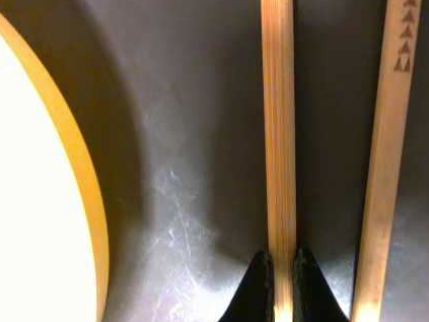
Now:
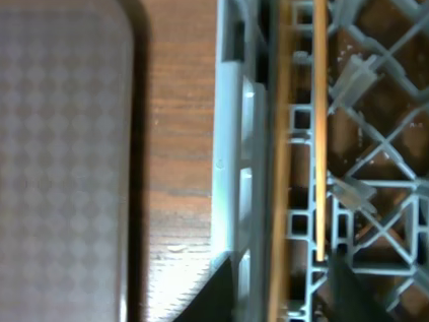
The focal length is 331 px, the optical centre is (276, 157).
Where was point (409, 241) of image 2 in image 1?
out of view
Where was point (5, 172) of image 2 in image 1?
[155, 119]
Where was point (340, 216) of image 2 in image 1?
out of view
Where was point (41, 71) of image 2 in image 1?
out of view
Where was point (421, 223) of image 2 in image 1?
out of view
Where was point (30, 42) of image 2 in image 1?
out of view
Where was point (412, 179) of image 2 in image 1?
out of view
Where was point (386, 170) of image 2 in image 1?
out of view
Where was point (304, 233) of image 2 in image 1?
out of view
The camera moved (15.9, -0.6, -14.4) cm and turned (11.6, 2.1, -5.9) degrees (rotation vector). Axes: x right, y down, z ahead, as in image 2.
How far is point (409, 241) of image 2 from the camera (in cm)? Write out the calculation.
Same point in image 1: out of view, so can't triangulate
Estimated depth ≈ 20.6 cm
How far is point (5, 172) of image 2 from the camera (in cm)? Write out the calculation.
Same point in image 1: (155, 119)
Lens distortion: small
Corrected for the turn = (155, 119) rotated by (-11.6, -2.1, 5.9) degrees = (143, 173)
Parallax in x = 143 − 5 = 138 px
Pixels from centre = 143 − 276 = -133 px
Depth = (focal length × move right − pixels from centre × move ahead) ÷ parallax = (331 × 15.9 − (-133) × (-14.4)) ÷ 138 = (5262.9 − 1915.2) ÷ 138 = 3347.7 ÷ 138 = 24.3 cm
